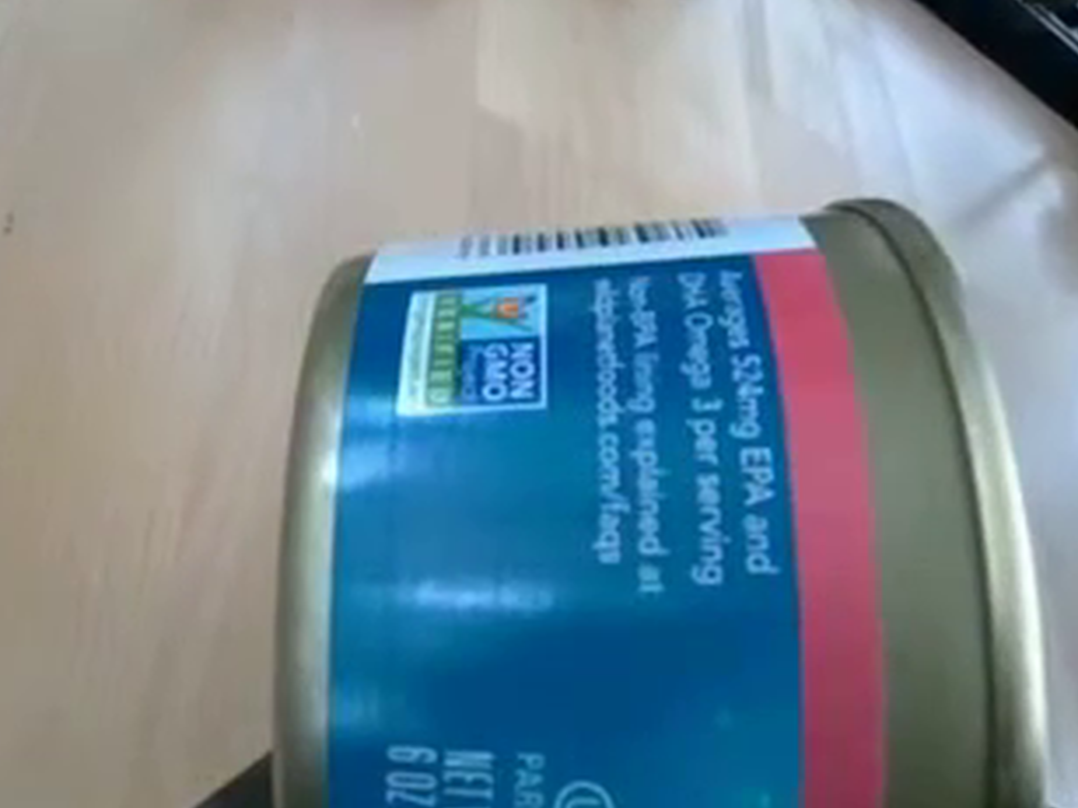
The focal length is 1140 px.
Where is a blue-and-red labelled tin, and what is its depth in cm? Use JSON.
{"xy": [656, 704], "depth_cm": 7.4}
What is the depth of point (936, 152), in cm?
41.7
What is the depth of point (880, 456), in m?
0.076
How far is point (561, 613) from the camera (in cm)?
7.5
